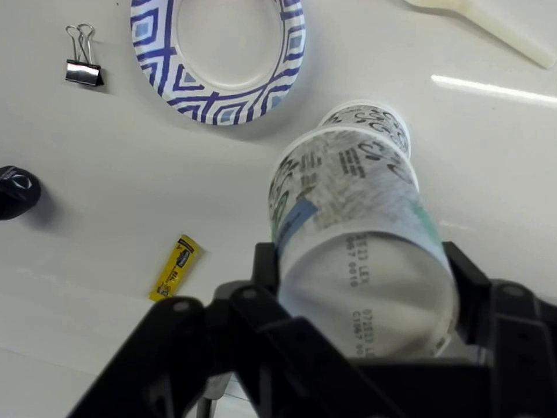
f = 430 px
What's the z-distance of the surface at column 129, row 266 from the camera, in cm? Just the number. 52.6
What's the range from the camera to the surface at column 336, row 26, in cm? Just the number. 36.2
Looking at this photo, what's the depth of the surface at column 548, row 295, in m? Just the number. 0.425
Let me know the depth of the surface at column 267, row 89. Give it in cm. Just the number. 37.0
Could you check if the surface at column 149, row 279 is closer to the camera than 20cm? Nope
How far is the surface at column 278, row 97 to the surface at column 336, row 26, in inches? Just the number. 3.1
